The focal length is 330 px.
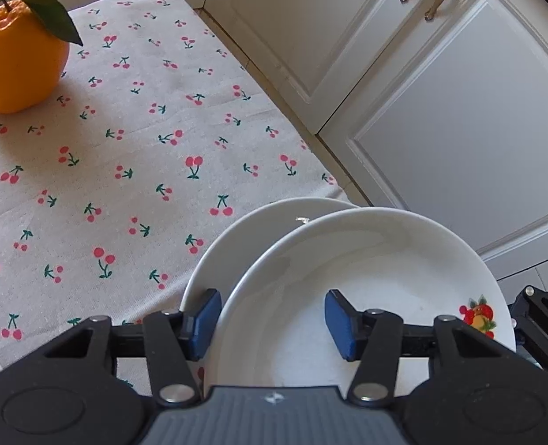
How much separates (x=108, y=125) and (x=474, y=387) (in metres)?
0.242

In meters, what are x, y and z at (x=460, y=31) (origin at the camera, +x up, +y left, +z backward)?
(0.360, -0.352, -0.470)

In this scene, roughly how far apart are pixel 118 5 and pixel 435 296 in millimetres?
376

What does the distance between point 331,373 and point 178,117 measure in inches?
7.74

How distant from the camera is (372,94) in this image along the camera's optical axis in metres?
0.701

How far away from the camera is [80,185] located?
7.13 inches

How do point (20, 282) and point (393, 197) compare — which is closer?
point (20, 282)

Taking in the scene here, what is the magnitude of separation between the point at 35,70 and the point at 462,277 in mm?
300

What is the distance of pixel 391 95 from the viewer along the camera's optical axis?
665mm

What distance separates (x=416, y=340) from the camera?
0.097 metres

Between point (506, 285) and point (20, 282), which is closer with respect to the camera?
point (20, 282)

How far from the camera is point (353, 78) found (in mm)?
714

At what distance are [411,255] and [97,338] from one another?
173mm

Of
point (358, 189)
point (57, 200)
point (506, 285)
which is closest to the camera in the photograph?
point (57, 200)

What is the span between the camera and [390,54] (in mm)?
612

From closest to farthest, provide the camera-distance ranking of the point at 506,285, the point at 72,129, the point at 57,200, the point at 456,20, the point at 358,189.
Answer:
the point at 57,200 < the point at 72,129 < the point at 456,20 < the point at 506,285 < the point at 358,189

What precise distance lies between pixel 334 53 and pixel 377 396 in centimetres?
80.1

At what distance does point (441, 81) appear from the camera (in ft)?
1.835

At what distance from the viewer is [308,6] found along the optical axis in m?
0.690

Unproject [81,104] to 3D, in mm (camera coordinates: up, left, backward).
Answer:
(86, 142, -201)

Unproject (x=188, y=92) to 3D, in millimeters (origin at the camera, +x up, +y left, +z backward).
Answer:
(103, 68, -243)

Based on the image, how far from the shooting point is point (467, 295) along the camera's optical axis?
175 millimetres

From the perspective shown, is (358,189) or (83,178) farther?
(358,189)
